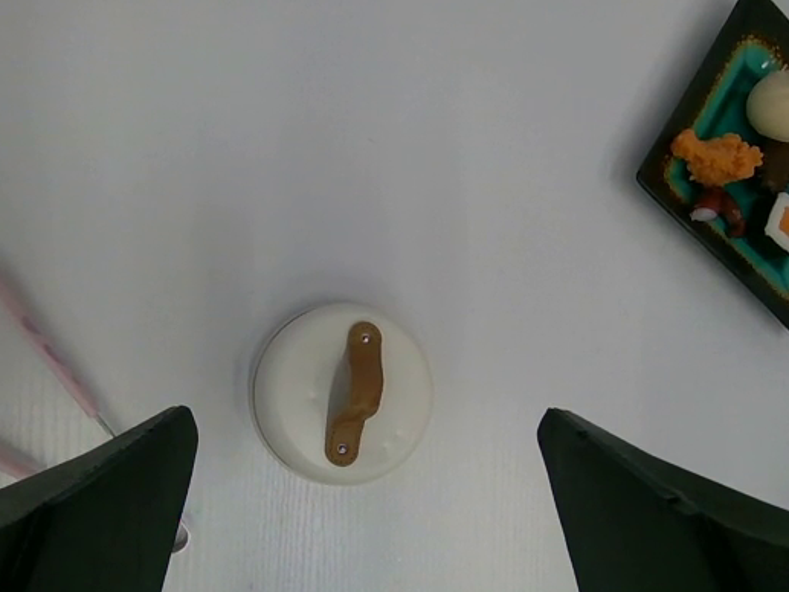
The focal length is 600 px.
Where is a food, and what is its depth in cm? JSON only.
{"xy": [724, 159], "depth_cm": 42.2}
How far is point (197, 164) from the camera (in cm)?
33.8
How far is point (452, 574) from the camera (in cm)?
37.8
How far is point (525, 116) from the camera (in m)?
0.413
